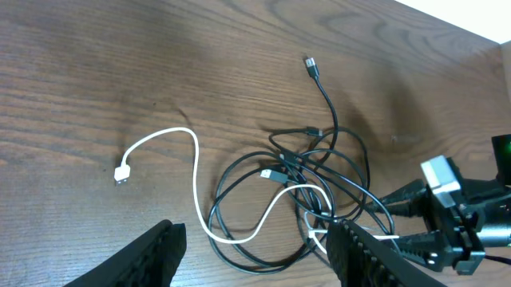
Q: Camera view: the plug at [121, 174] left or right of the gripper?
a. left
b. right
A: a
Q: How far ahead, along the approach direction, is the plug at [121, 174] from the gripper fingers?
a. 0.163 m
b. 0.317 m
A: a
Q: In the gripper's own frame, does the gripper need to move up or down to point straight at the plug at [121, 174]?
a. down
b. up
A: a
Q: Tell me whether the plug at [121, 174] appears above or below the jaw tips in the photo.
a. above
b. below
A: a
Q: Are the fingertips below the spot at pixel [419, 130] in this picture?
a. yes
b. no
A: a
